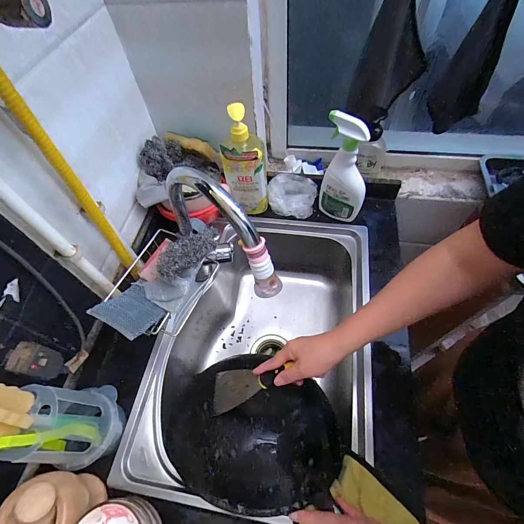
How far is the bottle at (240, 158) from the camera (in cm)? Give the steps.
Edges: (240, 102), (247, 213)
Actual size ~ 24.8 cm
Apparent size = sqrt((247 - 240)**2 + (213 - 102)**2) = 111 px
Focal length ~ 300 px
Depth = focal length * actual size / apparent size = 300 * 24.8 / 111 = 67.0 cm
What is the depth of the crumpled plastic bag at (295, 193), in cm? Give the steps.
Edges: (268, 194), (317, 194)
Actual size ~ 12.5 cm
Apparent size = 317 - 268 = 49 px
Depth = focal length * actual size / apparent size = 300 * 12.5 / 49 = 76.5 cm
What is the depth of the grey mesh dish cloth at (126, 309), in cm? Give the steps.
Edges: (103, 322), (143, 286)
Actual size ~ 8.5 cm
Apparent size = sqrt((143 - 103)**2 + (322 - 286)**2) = 54 px
Depth = focal length * actual size / apparent size = 300 * 8.5 / 54 = 47.2 cm
